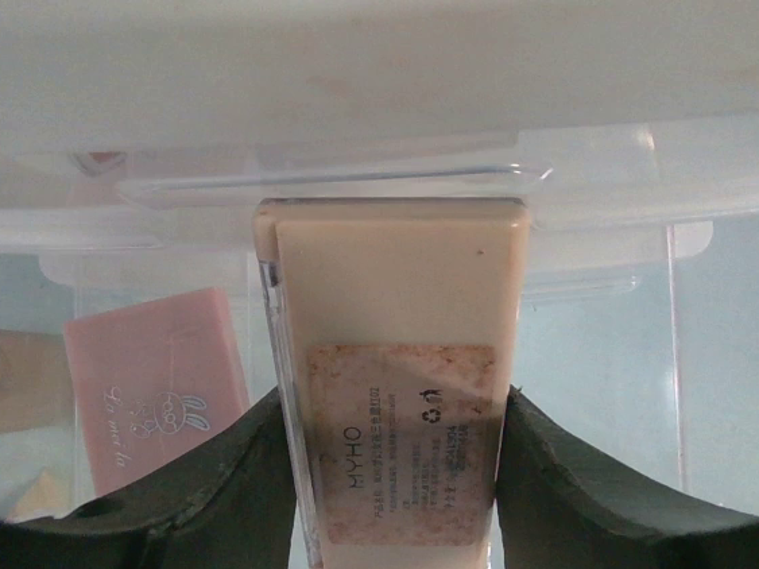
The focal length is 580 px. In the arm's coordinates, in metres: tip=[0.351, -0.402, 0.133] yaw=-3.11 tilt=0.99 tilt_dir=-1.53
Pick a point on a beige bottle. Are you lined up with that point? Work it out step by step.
Beige bottle: pixel (390, 273)
Going straight down, the gripper lands at: (397, 395)
Gap right in the image ≈ 0.001 m
Gap up in the image ≈ 0.023 m
Image right, in the arm's axes = (cos(yaw), sin(yaw)) = (cos(-3.11), sin(-3.11)) = (-1.000, -0.032)
Image up, in the arm's axes = (-sin(yaw), cos(yaw)) = (0.032, -1.000)
Move = gap right × image right + gap up × image up = 0.001 × (-1.000, -0.032) + 0.023 × (0.032, -1.000) = (0.000, -0.023) m
New position = tip + move = (0.351, -0.402) + (0.000, -0.023) = (0.351, -0.425) m
Length of the move = √(0.000² + (-0.023)²) = 0.023 m
Lined up (within 0.02 m)? 0.023 ≥ 0.02, so no
